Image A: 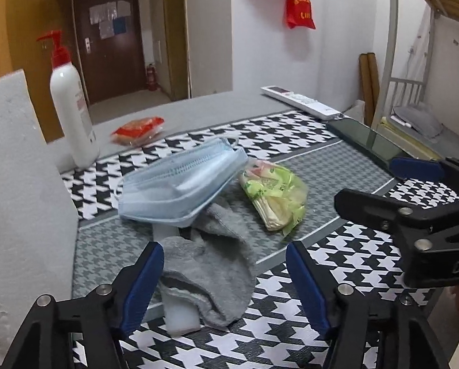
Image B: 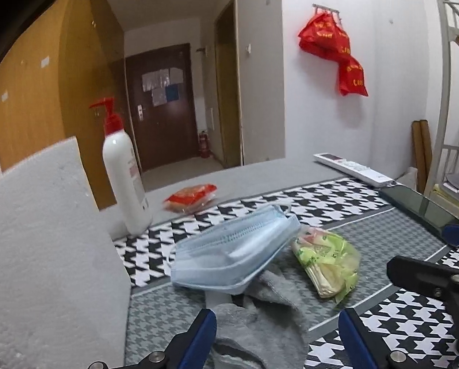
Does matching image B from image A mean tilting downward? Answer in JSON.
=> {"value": "no"}
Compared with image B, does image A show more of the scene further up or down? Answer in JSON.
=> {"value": "down"}
